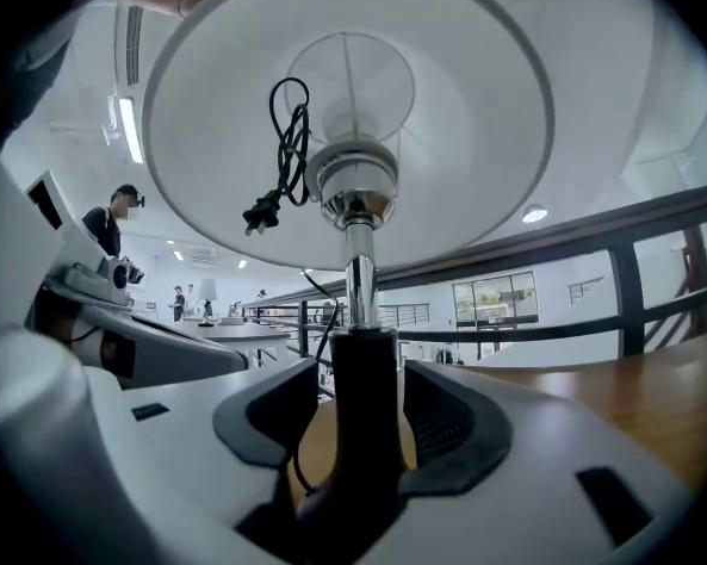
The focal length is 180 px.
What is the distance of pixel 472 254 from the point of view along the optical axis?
42.1 centimetres

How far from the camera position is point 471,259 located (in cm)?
42.2

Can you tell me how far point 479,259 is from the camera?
40.5 centimetres

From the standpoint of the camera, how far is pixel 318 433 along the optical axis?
18.5cm

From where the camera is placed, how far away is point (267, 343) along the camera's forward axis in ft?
3.056

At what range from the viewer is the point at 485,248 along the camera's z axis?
0.399m

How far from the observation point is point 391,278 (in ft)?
2.055

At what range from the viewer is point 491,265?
1.275ft

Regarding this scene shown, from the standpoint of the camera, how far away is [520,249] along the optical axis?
329 mm
